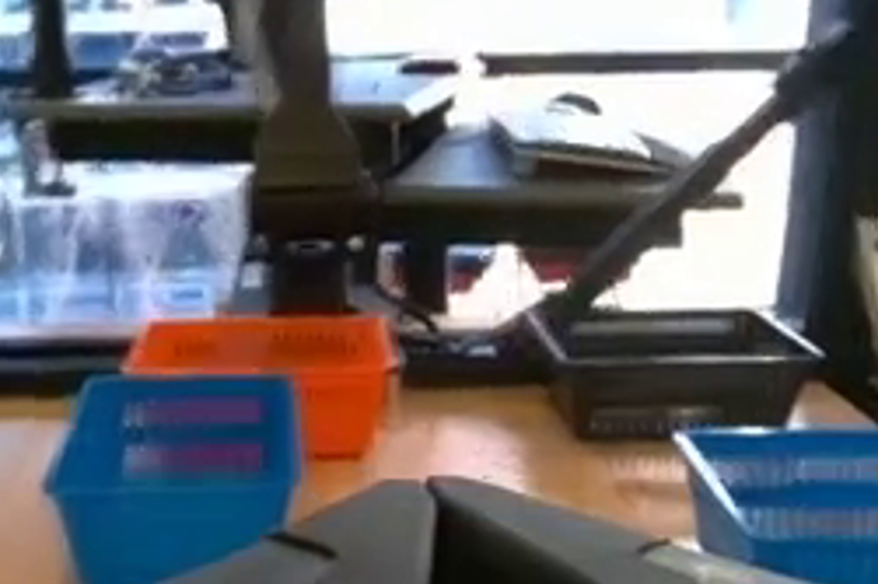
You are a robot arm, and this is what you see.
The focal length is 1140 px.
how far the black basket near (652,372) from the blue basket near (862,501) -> approx. 15.9 cm
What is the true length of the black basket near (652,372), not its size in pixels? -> approx. 15.8 cm
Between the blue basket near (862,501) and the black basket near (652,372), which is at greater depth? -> the black basket
